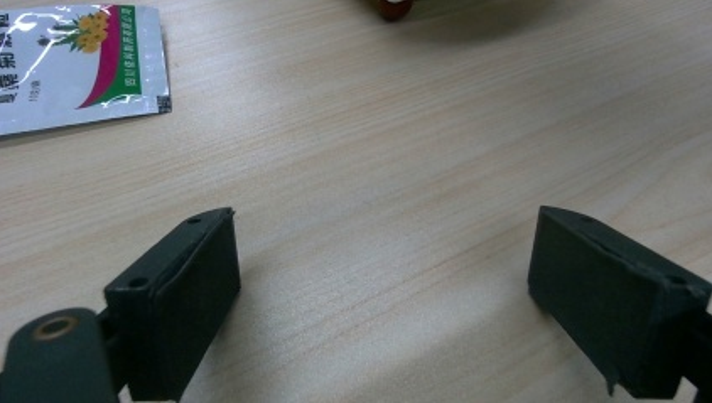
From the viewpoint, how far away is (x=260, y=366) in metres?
0.105

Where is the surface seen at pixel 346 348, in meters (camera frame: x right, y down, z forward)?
(-0.003, 0.043, 0.108)

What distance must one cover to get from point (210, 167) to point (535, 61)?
155mm

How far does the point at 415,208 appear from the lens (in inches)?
5.17

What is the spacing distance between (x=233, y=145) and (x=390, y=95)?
6.9 centimetres

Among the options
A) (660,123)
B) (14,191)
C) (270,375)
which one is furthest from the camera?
(660,123)

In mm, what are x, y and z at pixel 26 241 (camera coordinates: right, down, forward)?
(-108, 13, 119)

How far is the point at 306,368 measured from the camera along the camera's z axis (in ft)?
0.345

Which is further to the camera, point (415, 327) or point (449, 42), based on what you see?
point (449, 42)

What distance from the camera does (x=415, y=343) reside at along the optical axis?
0.359 ft

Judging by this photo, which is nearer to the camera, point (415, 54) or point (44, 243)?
point (44, 243)

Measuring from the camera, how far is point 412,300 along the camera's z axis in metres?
0.113

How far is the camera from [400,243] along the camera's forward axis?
123mm

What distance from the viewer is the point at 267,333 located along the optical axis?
10.9 centimetres

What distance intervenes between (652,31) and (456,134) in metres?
0.135

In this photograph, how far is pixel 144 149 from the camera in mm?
139

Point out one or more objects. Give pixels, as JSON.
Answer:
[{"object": "small red knob", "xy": [395, 7]}]

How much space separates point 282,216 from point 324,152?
0.032 meters
